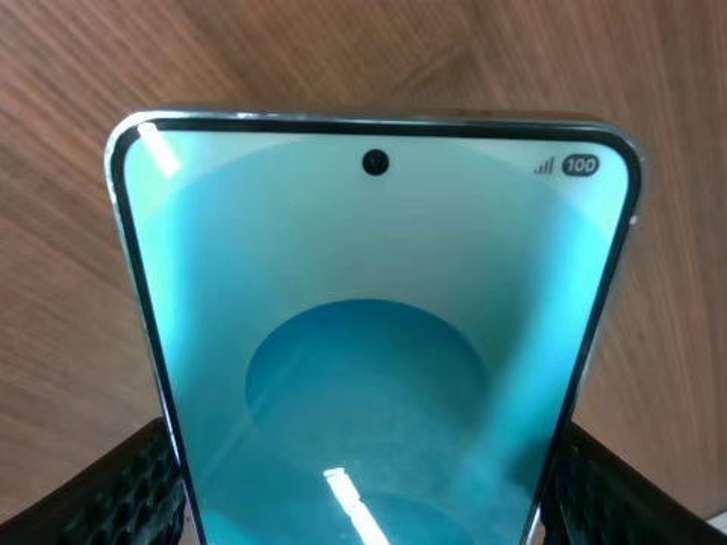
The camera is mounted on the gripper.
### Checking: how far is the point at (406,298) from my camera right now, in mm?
72 millimetres.

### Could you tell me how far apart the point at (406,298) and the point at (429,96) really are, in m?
0.08 metres.

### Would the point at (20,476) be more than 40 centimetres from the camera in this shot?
No.

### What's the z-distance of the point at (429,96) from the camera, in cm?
13 centimetres.

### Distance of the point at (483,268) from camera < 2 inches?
No.

